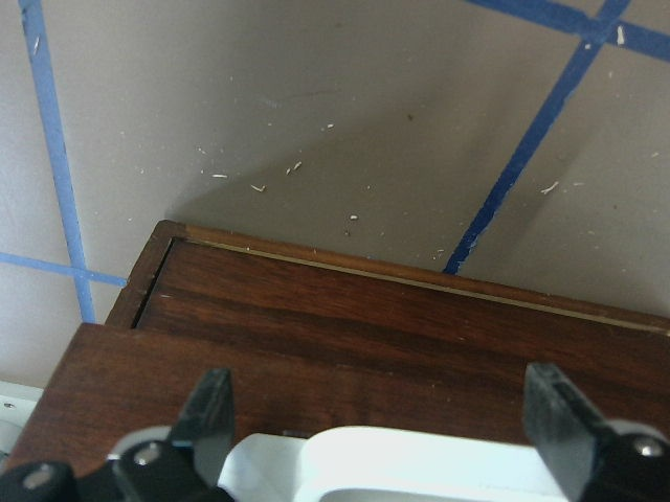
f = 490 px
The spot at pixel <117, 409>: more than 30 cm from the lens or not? No.
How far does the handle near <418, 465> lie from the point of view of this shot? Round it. Somewhere near 19 cm.
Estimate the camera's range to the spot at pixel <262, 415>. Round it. Around 21 cm.
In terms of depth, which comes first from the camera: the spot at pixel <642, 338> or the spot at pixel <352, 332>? The spot at pixel <352, 332>, by the look of it.
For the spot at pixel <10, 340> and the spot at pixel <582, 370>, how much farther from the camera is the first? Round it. Just about 12 cm.
